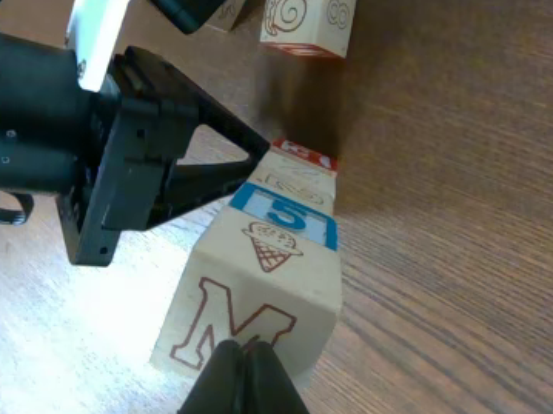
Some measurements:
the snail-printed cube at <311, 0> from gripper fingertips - 161 millimetres
